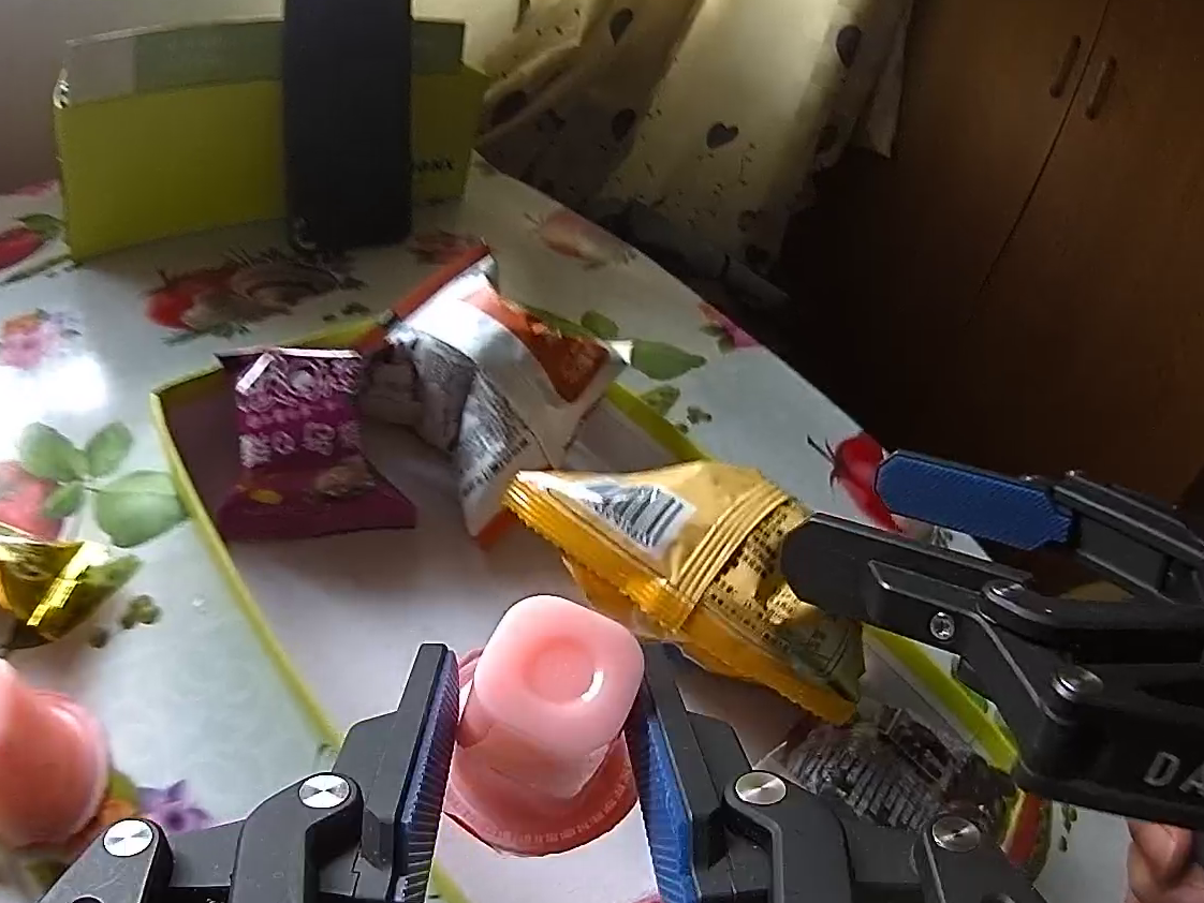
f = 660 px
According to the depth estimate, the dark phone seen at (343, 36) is 29 centimetres from the camera.
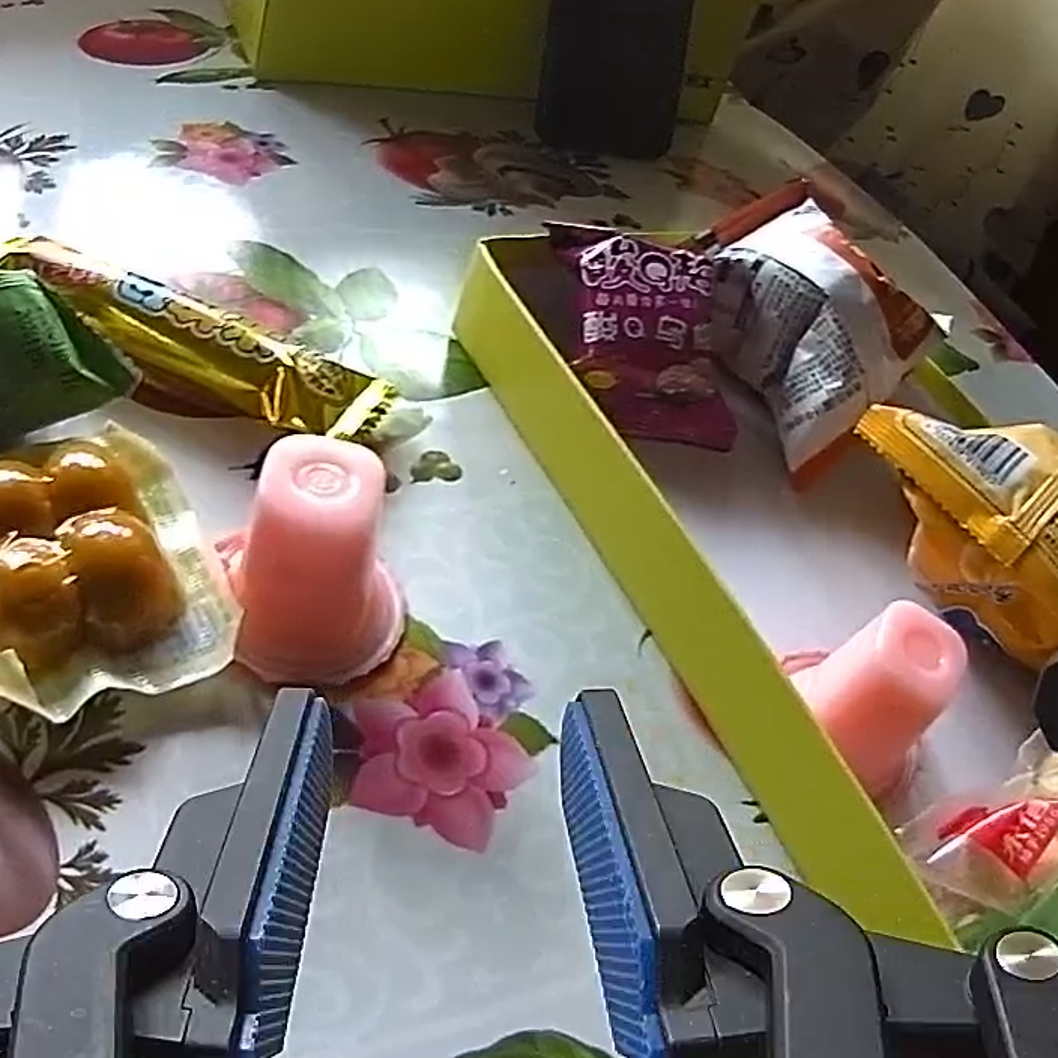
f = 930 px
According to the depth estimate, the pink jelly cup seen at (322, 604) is 19 centimetres from the camera.
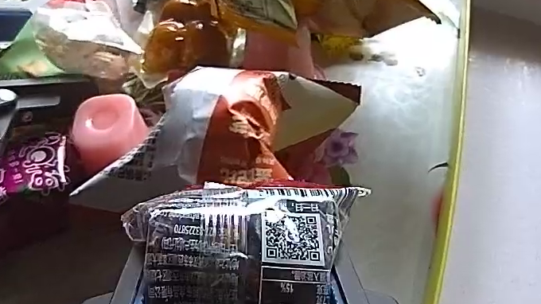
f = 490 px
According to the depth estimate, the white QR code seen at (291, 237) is 10 centimetres from the camera.
